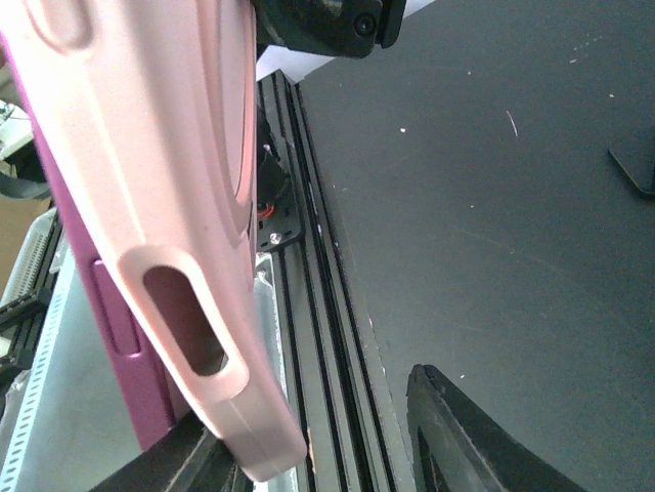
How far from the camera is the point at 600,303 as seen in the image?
1.029 ft

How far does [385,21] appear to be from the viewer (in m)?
0.152

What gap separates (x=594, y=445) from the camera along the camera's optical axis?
272 mm

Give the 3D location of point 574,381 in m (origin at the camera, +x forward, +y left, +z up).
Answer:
(0.295, -0.187, -0.100)

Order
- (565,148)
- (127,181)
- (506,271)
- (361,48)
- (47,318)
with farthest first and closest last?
(47,318) > (565,148) > (506,271) > (361,48) > (127,181)

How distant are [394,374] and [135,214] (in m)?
0.346

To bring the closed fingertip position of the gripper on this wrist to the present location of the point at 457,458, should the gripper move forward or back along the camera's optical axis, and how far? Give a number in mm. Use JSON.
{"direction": "back", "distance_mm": 31}

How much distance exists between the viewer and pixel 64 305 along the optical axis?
0.672 metres

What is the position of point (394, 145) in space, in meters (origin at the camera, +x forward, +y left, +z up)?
(0.509, -0.090, 0.130)

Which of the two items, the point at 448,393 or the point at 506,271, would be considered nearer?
the point at 448,393

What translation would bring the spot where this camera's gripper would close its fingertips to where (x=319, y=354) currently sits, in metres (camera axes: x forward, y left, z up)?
(0.311, 0.006, -0.075)

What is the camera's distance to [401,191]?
46.5 centimetres

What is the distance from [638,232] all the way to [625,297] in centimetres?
6.0

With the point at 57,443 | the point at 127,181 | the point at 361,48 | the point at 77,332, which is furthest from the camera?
the point at 77,332

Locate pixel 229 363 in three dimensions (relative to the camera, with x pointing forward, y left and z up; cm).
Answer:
(6.2, 1.5, -1.8)

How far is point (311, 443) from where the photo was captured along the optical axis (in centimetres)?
36.2

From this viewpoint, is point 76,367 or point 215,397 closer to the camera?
point 215,397

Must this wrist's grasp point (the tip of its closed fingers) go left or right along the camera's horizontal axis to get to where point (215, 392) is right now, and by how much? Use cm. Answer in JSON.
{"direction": "left", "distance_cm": 2.0}

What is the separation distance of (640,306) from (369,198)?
279 millimetres

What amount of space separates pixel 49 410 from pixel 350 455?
46.0 cm

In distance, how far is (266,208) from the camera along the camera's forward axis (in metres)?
0.533

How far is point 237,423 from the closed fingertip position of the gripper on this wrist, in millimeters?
33

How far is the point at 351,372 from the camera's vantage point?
0.381m

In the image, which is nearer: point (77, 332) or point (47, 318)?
point (77, 332)

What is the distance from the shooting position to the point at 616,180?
1.170 ft

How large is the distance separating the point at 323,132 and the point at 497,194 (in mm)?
280

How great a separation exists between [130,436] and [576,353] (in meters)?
0.469
